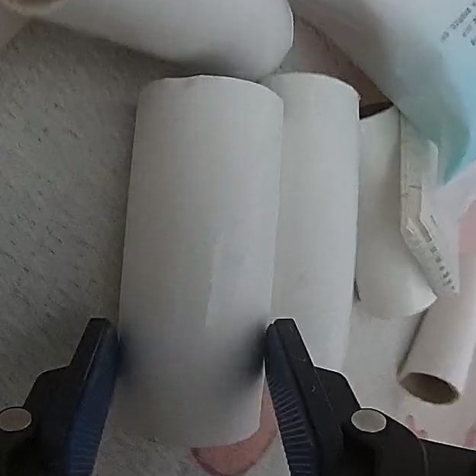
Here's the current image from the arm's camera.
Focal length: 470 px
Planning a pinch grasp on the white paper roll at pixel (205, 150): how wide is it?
41 millimeters
